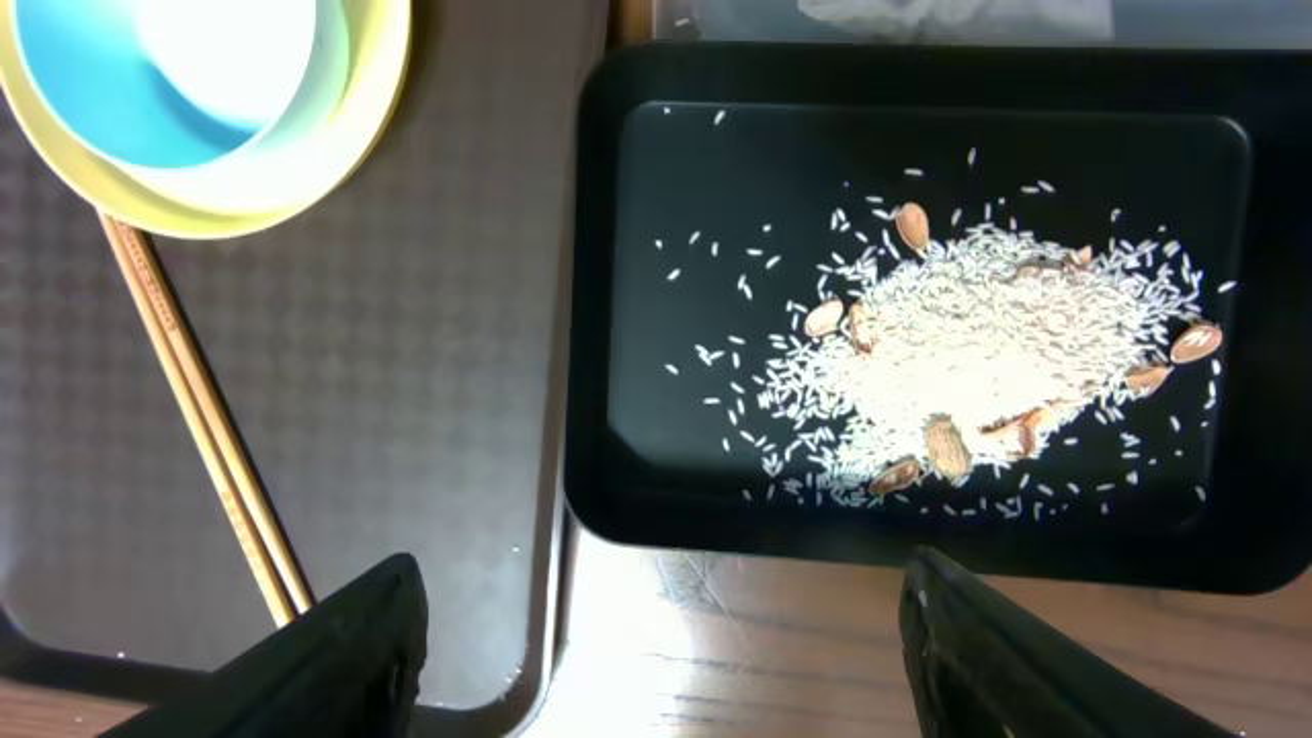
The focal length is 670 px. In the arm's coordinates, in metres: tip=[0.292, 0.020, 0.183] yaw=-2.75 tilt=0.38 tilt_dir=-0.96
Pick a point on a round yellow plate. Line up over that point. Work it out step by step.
Round yellow plate: at (107, 187)
Where the gripper would land: (690, 422)
Error right in the image ≈ -0.251 m
Error up in the image ≈ 0.099 m
Image right, in the arm's axes = (cos(yaw), sin(yaw)) = (cos(-2.75), sin(-2.75)) = (-0.924, -0.382)
Image up, in the arm's axes = (-sin(yaw), cos(yaw)) = (0.382, -0.924)
Move = error right × image right + error up × image up = -0.251 × (-0.924, -0.382) + 0.099 × (0.382, -0.924) = (0.270, 0.004) m
Target = tip + move = (0.292, 0.020) + (0.270, 0.004) = (0.562, 0.024) m
Length of the move = √(0.270² + 0.004²) = 0.270 m
Lined up before moving (within 0.02 m)? 0.270 ≥ 0.02, so no
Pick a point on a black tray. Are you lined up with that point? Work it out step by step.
Black tray: at (1163, 134)
Where the gripper would land: (690, 422)
Error right in the image ≈ 0.185 m
Error up in the image ≈ 0.118 m
Image right, in the arm's axes = (cos(yaw), sin(yaw)) = (cos(-2.75), sin(-2.75)) = (-0.924, -0.382)
Image up, in the arm's axes = (-sin(yaw), cos(yaw)) = (0.382, -0.924)
Move = error right × image right + error up × image up = 0.185 × (-0.924, -0.382) + 0.118 × (0.382, -0.924) = (-0.126, -0.180) m
Target = tip + move = (0.292, 0.020) + (-0.126, -0.180) = (0.166, -0.160) m
Length of the move = √((-0.126)² + (-0.180)²) = 0.220 m
Lined up (within 0.02 m)? 0.220 ≥ 0.02, so no
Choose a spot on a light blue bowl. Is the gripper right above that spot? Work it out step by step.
Light blue bowl: at (138, 64)
Where the gripper would land: (690, 422)
Error right in the image ≈ -0.236 m
Error up in the image ≈ 0.151 m
Image right, in the arm's axes = (cos(yaw), sin(yaw)) = (cos(-2.75), sin(-2.75)) = (-0.924, -0.382)
Image up, in the arm's axes = (-sin(yaw), cos(yaw)) = (0.382, -0.924)
Move = error right × image right + error up × image up = -0.236 × (-0.924, -0.382) + 0.151 × (0.382, -0.924) = (0.276, -0.049) m
Target = tip + move = (0.292, 0.020) + (0.276, -0.049) = (0.568, -0.029) m
Length of the move = √(0.276² + (-0.049)²) = 0.280 m
Lined up (within 0.02 m)? 0.280 ≥ 0.02, so no
